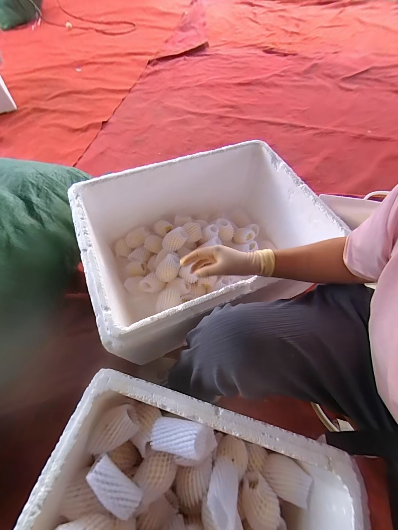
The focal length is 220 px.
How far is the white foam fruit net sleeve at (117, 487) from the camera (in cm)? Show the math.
Opposite edges: (92, 467), (135, 511)
Real span ≈ 9.0 cm
Span in pixels = √((135 - 92)² + (511 - 467)²) = 62 px
Depth = focal length × real span / span in pixels = 220 × 9.0 / 62 = 31.9 cm
